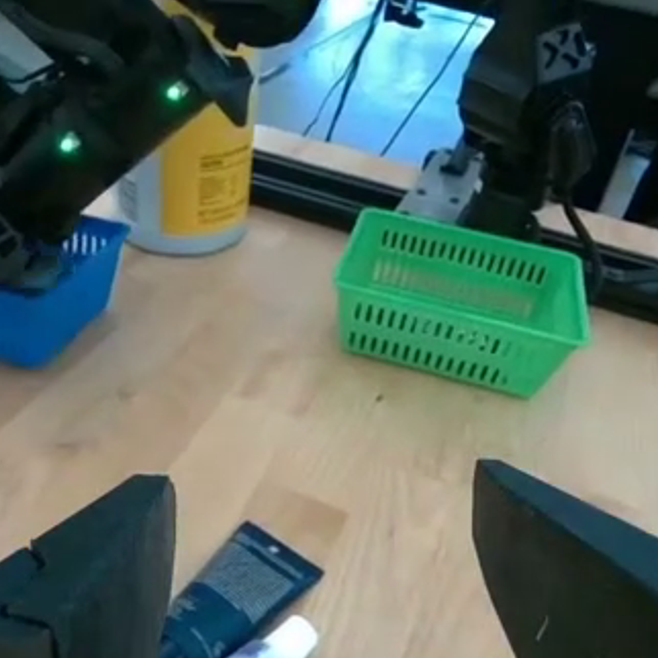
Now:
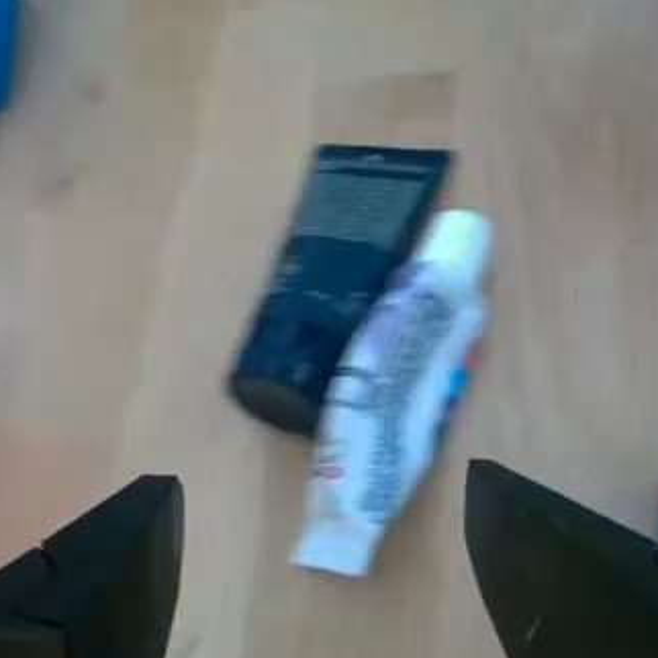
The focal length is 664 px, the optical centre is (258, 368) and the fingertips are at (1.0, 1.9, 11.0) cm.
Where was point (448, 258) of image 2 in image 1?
[282, 647]
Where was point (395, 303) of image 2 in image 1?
out of view
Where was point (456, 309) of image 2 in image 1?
out of view
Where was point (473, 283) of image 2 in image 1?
out of view
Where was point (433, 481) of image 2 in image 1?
out of view
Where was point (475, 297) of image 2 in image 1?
out of view
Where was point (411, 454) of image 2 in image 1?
out of view
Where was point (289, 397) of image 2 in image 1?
out of view
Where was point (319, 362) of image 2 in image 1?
out of view
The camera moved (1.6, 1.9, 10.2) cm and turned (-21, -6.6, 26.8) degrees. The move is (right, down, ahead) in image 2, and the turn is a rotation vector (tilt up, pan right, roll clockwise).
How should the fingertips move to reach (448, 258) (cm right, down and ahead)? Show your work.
Same point in image 1: (282, 647)
Lens distortion: small
Without the rotation = (282, 647) rotated by (21, 6.6, -26.8) degrees = (416, 344)
Shift in y = 344 - 258 = 86 px
Pixels from centre = 344 - 368 = -24 px
Depth = (focal length * move down - pixels from centre * move ahead) / shift = (664 * 1.9 - (-24) * 10.2) / 86 = (1261.6 - (-244.8)) / 86 = 1506.4 / 86 = 17.5 cm
Right of the camera = (x - centre x) * depth / focal length = (448 - 258) * 17.5 / 664 = 5.0 cm
Down from the camera = (y - centre y) * depth / focal length = (258 - 368) * 17.5 / 664 = -2.9 cm
From the fingertips = (right, down, depth) - fingertips = (5.0, -2.9, 17.5) - (1.0, 1.9, 11.0) = (4.0, -4.8, 6.5) cm
Would the fingertips close on that exact spot? no
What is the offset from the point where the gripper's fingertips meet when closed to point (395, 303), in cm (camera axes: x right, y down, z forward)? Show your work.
Same point in image 1: out of view, so can't triangulate
Depth by eye ~ 16.3 cm
Right of the camera = (x - centre x) * depth / focal length = (395 - 258) * 16.3 / 664 = 3.4 cm
Down from the camera = (y - centre y) * depth / focal length = (303 - 368) * 16.3 / 664 = -1.6 cm
From the fingertips = (right, down, depth) - fingertips = (3.4, -1.6, 16.3) - (1.0, 1.9, 11.0) = (2.4, -3.5, 5.3) cm
Would the fingertips close on that exact spot? no
